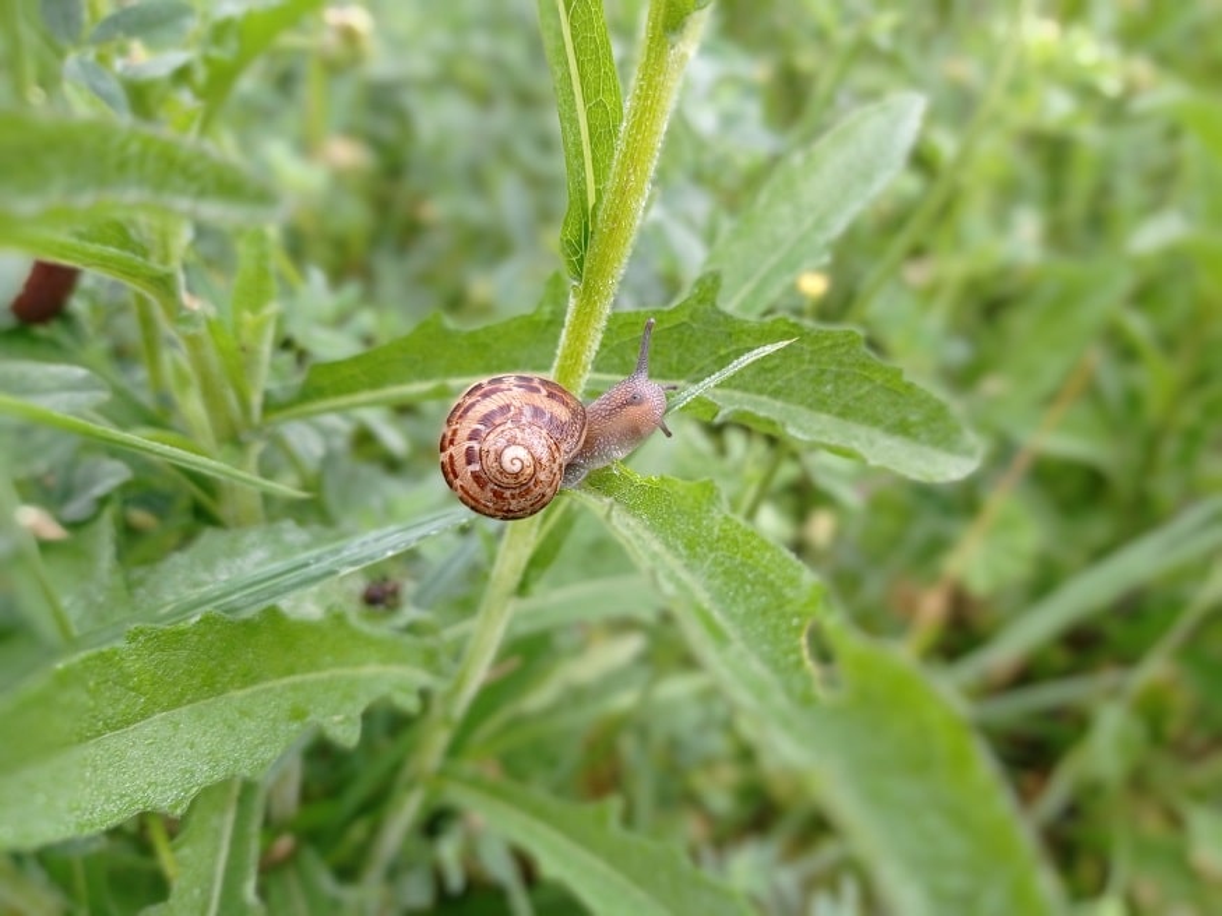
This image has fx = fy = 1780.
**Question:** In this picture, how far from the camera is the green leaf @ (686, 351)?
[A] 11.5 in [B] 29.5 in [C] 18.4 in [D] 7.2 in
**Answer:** A

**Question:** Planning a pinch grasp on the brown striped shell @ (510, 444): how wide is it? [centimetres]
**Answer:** 2.4 cm

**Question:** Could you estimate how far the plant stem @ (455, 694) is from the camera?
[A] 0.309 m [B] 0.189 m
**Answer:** A

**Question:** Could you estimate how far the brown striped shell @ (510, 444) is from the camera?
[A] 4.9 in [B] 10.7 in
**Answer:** B

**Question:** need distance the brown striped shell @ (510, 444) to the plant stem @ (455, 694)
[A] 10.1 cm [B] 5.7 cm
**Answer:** B

